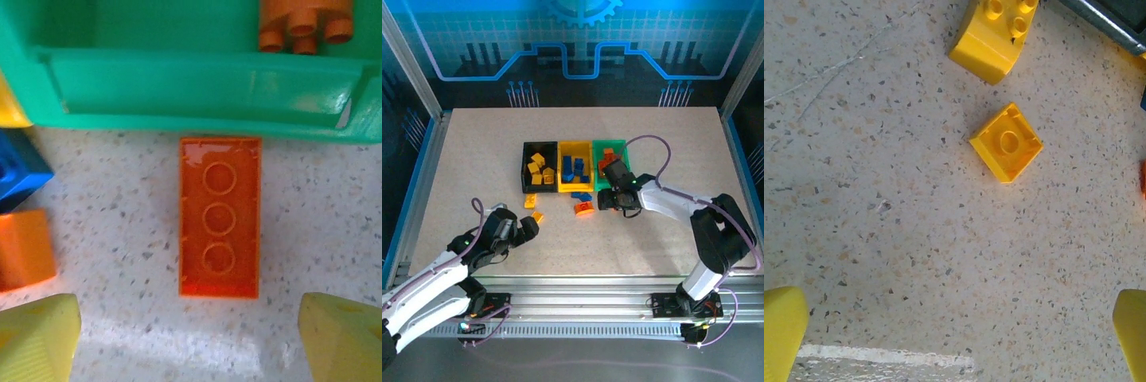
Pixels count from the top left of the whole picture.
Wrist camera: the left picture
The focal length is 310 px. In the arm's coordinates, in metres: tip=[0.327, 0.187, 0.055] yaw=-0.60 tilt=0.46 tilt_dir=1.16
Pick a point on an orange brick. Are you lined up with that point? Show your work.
Orange brick: at (306, 24)
Going straight down, the gripper lands at: (196, 278)
Error right in the image ≈ 0.037 m
Error up in the image ≈ 0.087 m
Image right, in the arm's axes = (cos(yaw), sin(yaw)) = (cos(-0.60), sin(-0.60)) = (0.825, -0.565)
Image up, in the arm's axes = (-sin(yaw), cos(yaw)) = (0.565, 0.825)
Move = error right × image right + error up × image up = 0.037 × (0.825, -0.565) + 0.087 × (0.565, 0.825) = (0.080, 0.051) m
Target = tip + move = (0.327, 0.187) + (0.080, 0.051) = (0.407, 0.238) m
Length of the move = √(0.080² + 0.051²) = 0.095 m
Lined up (within 0.02 m)? 0.095 ≥ 0.02, so no
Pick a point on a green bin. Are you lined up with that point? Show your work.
Green bin: at (199, 88)
Going straight down, the gripper lands at: (196, 278)
Error right in the image ≈ 0.004 m
Error up in the image ≈ 0.066 m
Image right, in the arm's axes = (cos(yaw), sin(yaw)) = (cos(-0.60), sin(-0.60)) = (0.825, -0.565)
Image up, in the arm's axes = (-sin(yaw), cos(yaw)) = (0.565, 0.825)
Move = error right × image right + error up × image up = 0.004 × (0.825, -0.565) + 0.066 × (0.565, 0.825) = (0.041, 0.052) m
Target = tip + move = (0.327, 0.187) + (0.041, 0.052) = (0.368, 0.239) m
Length of the move = √(0.041² + 0.052²) = 0.066 m
Lined up (within 0.02 m)? 0.066 ≥ 0.02, so no
